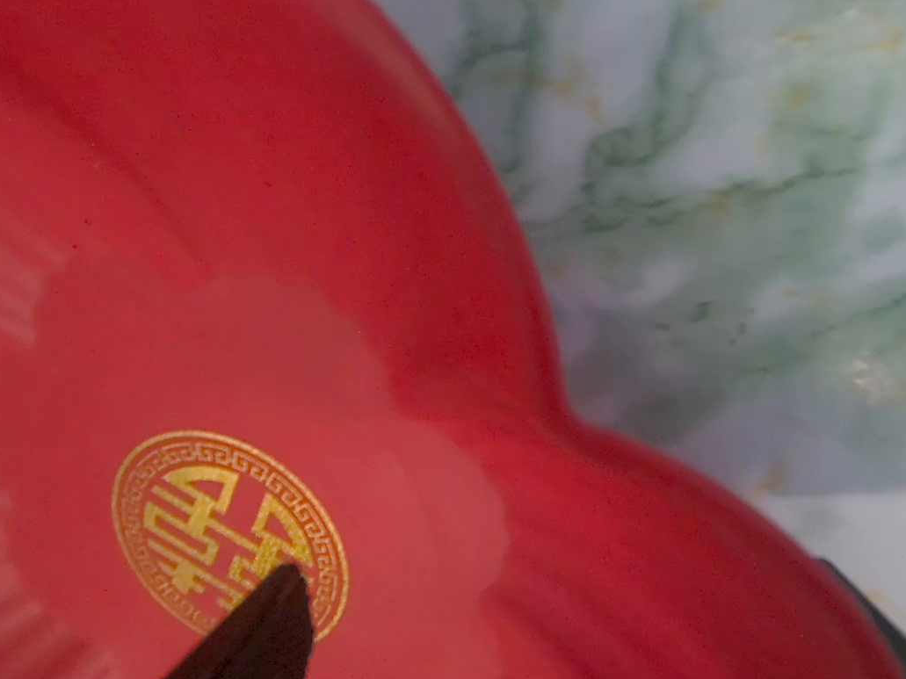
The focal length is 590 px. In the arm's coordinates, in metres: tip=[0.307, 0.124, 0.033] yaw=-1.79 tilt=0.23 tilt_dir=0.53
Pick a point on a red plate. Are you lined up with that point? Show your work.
Red plate: pixel (105, 325)
Where the gripper would land: (554, 501)
Offset right in the picture ~ -0.084 m
Offset up in the picture ~ 0.032 m
Picture right, in the arm's axes = (cos(yaw), sin(yaw)) = (cos(-1.79), sin(-1.79)) = (-0.217, -0.976)
Picture up, in the arm's axes = (-sin(yaw), cos(yaw)) = (0.976, -0.217)
Move = offset right * picture right + offset up * picture up = -0.084 * (-0.217, -0.976) + 0.032 * (0.976, -0.217) = (0.049, 0.075) m
Target = tip + move = (0.307, 0.124) + (0.049, 0.075) = (0.356, 0.199) m
Length of the move = sqrt(0.049**2 + 0.075**2) = 0.090 m
Lined up (within 0.02 m)? 0.090 >= 0.02, so no
